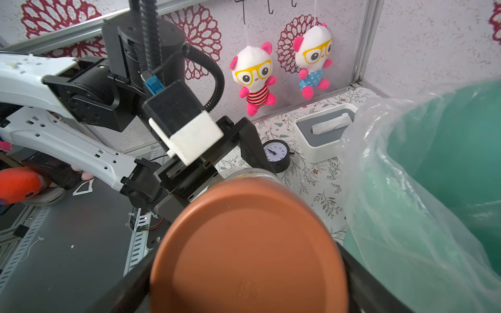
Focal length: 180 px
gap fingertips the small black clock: 400 mm
